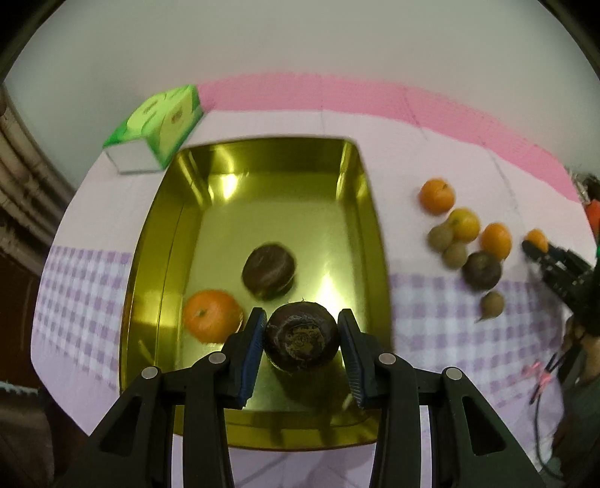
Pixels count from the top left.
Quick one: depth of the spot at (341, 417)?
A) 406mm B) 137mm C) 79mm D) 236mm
B) 137mm
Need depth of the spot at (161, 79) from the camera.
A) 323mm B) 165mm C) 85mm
A) 323mm
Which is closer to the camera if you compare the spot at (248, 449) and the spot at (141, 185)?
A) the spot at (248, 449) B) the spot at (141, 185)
A) the spot at (248, 449)
